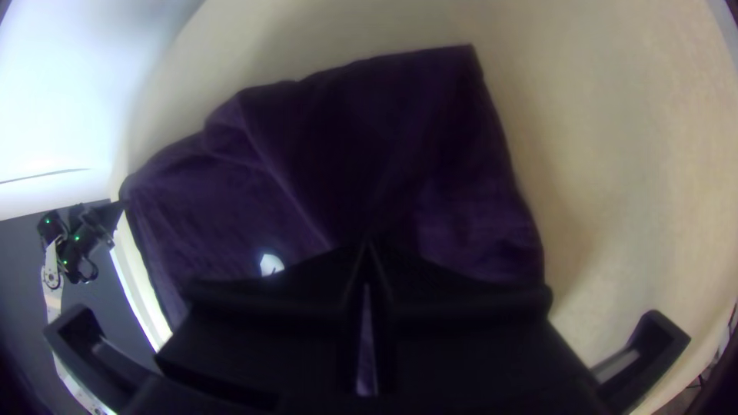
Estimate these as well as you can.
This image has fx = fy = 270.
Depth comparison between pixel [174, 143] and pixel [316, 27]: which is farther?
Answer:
pixel [174, 143]
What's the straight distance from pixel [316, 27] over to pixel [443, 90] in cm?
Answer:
11.3
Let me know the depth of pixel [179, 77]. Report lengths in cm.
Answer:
25.4
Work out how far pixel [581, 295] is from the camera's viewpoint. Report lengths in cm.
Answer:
12.4
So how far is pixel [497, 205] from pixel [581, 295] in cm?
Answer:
10.2
